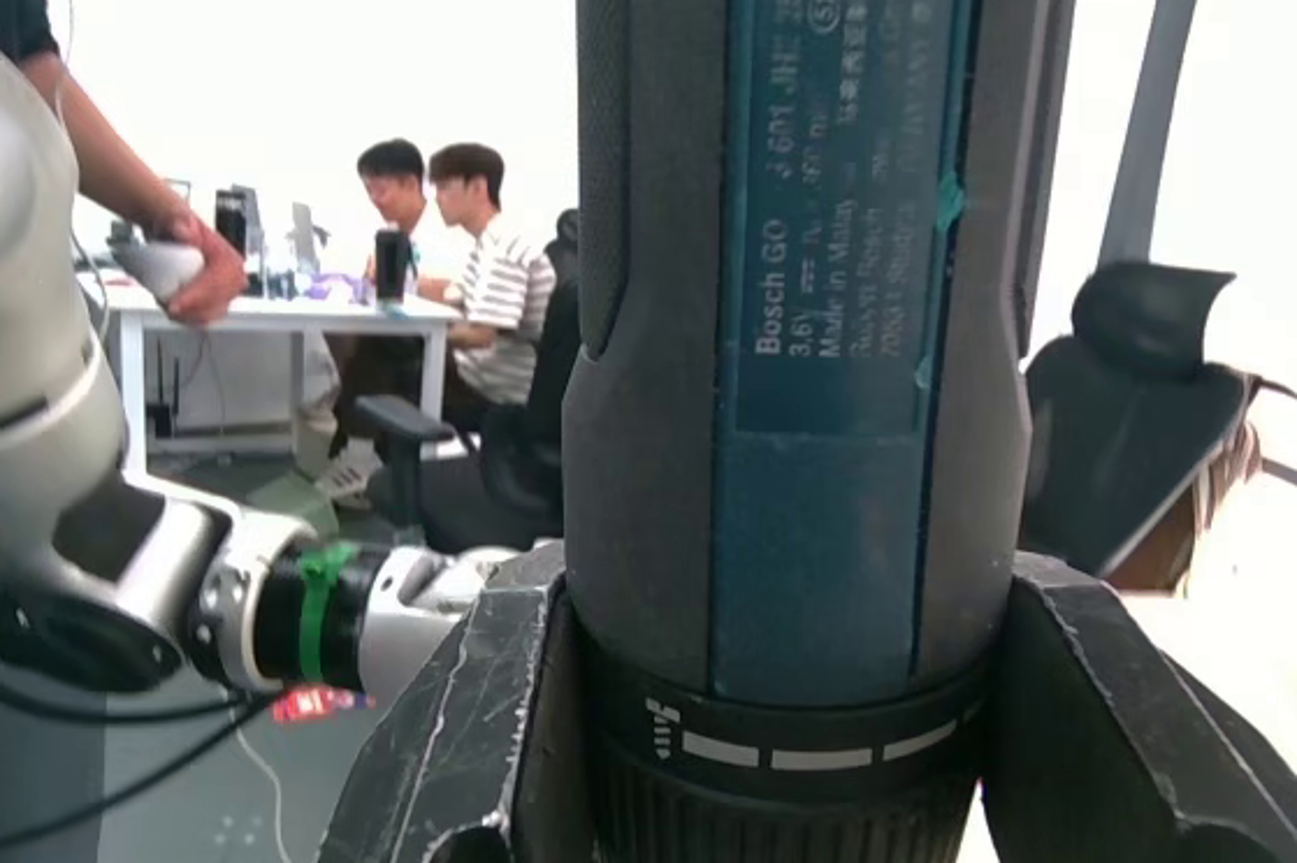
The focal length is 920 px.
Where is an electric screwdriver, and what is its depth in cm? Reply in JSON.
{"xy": [815, 202], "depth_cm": 6.0}
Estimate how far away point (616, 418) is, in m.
0.068
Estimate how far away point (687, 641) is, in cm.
7.0
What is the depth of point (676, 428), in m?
0.066
